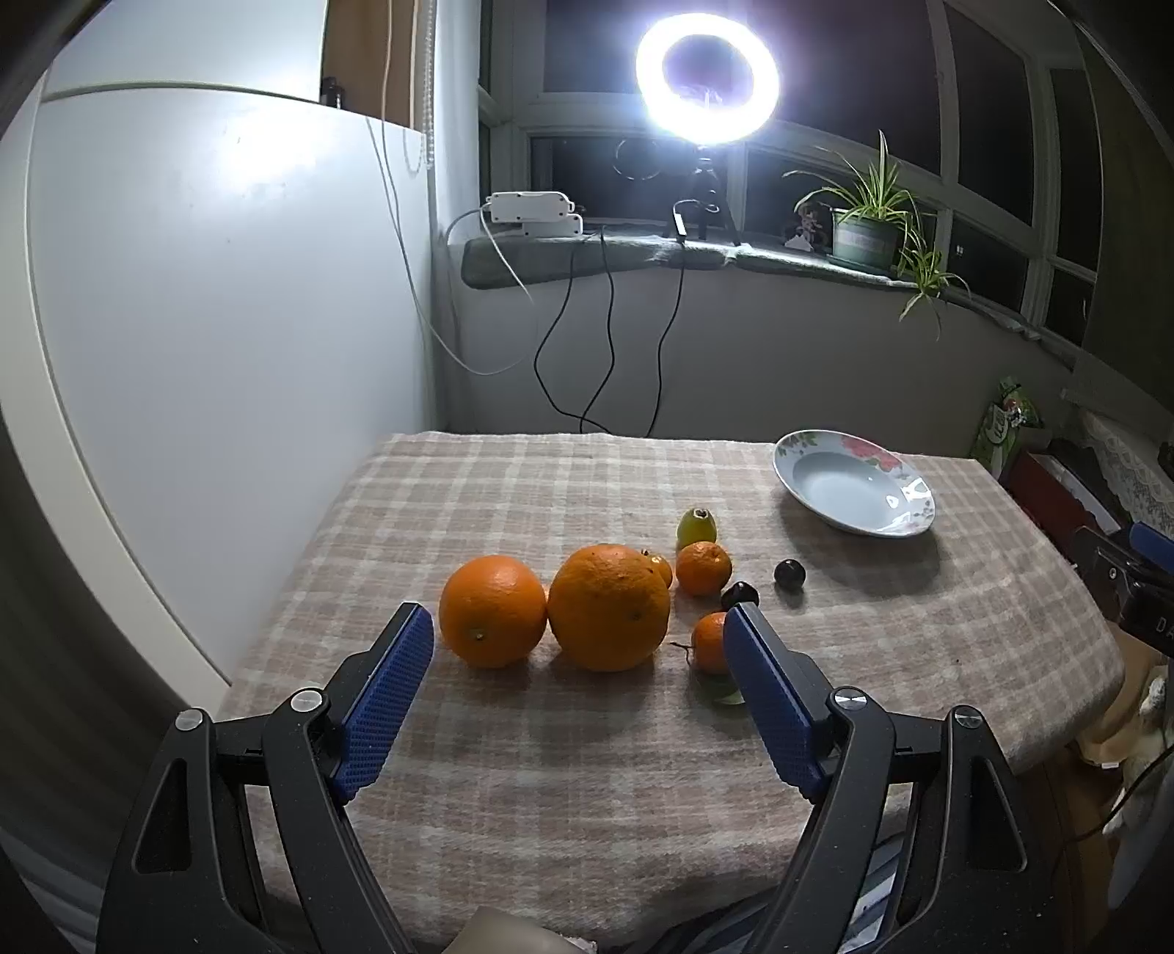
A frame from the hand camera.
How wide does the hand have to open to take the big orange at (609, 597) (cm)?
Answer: About 6.9 cm
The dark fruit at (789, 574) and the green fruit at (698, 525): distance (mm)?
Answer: About 80 mm
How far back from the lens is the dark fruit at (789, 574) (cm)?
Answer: About 30.5 cm
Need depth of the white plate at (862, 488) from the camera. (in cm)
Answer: About 40.4 cm
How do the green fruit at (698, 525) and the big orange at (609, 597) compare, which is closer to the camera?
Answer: The big orange
